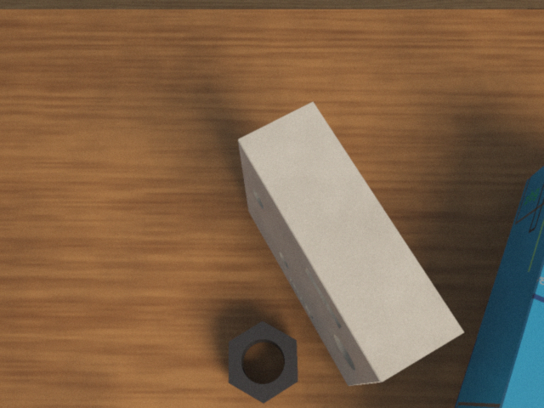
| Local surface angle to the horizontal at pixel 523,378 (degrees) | 0 |
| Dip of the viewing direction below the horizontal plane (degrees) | 71 |
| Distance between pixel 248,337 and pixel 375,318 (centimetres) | 10 |
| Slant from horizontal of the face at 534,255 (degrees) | 90 |
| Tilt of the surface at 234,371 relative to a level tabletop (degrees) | 0 |
